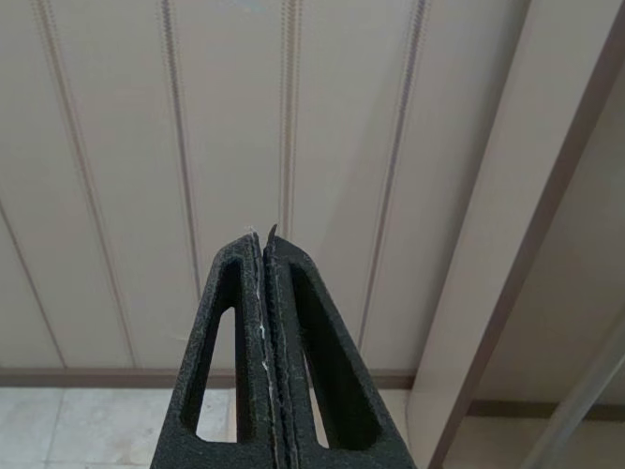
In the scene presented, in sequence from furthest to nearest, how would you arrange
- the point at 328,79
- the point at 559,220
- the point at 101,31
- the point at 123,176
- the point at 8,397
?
1. the point at 8,397
2. the point at 559,220
3. the point at 123,176
4. the point at 328,79
5. the point at 101,31

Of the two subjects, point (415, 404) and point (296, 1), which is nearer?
point (296, 1)

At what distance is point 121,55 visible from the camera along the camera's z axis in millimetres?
623

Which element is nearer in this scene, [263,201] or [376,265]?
[263,201]

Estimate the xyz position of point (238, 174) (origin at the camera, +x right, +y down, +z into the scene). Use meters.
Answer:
(-0.092, -0.072, 0.741)

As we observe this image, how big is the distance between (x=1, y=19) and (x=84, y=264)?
35.2 centimetres

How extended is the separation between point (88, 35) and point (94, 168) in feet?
0.553

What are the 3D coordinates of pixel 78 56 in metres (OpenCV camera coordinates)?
(-0.245, -0.186, 0.618)

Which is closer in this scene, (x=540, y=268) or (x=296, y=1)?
(x=296, y=1)

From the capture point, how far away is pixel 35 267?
0.816 m

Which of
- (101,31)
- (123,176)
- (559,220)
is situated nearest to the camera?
(101,31)

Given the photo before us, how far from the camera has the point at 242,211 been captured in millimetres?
779

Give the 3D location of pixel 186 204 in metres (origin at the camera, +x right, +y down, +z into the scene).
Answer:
(-0.162, -0.038, 0.764)

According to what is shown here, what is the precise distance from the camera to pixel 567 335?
3.131 ft

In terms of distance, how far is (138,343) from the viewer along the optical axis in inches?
37.41

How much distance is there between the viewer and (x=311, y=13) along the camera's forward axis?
2.028 ft

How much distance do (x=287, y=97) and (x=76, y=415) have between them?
2.118 feet

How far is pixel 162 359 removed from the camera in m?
0.987

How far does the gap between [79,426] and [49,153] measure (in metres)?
0.492

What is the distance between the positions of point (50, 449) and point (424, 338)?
62.4cm

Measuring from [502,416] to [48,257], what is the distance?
0.768m

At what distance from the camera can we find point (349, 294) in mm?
901

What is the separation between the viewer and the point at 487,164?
0.710 m
